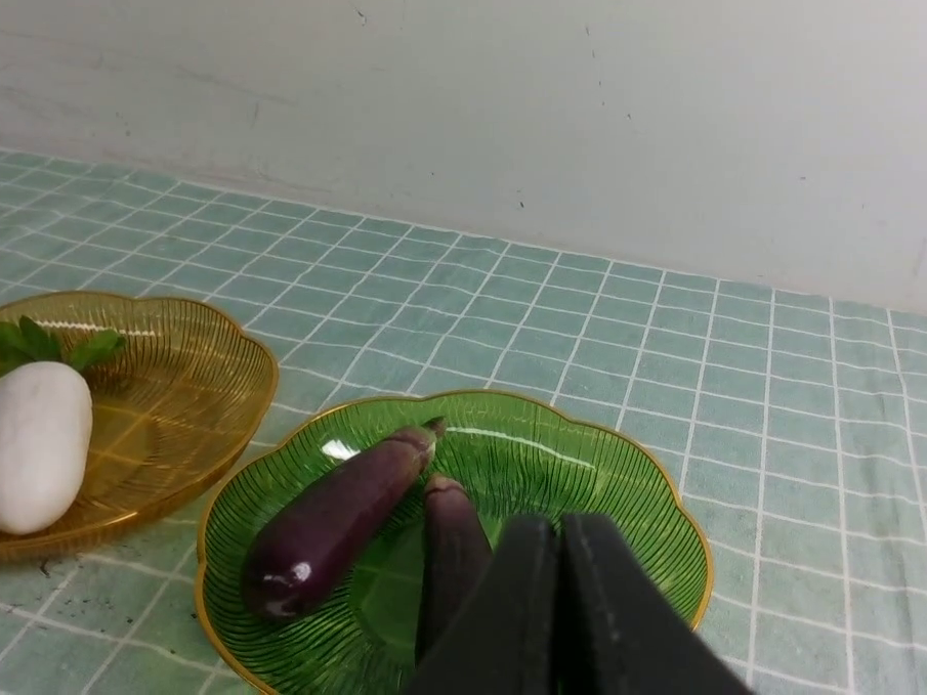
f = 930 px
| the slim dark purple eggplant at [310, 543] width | 4.1 cm. |
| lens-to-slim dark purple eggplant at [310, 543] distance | 44.0 cm. |
